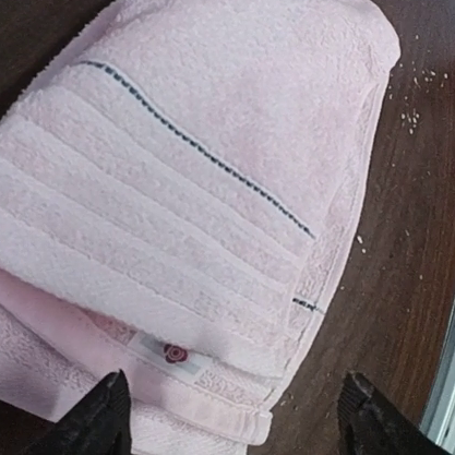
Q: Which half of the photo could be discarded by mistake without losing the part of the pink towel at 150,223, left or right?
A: Right.
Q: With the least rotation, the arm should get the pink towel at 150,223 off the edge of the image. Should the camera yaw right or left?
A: Right.
